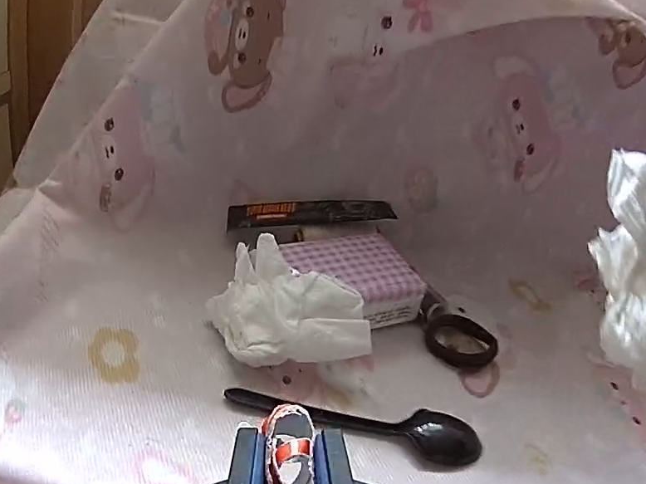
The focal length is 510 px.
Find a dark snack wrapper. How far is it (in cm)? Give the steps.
Pixel: (310, 215)
Endpoints: (227, 218), (392, 208)
Apparent span = sqrt((392 - 227)^2 + (218 - 208)^2) = 165 px
Physical span: about 10.0 cm
Depth = focal length * physical span / apparent span = 510 * 10.0 / 165 = 30.9 cm
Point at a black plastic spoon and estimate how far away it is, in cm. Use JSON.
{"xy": [371, 427], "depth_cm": 21.4}
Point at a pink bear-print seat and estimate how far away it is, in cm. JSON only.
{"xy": [89, 389], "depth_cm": 20.7}
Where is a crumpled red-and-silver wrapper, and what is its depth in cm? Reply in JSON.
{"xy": [290, 464], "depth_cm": 11.7}
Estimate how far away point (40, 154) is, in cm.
32.2
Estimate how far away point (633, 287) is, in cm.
14.4
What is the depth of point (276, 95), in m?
0.297
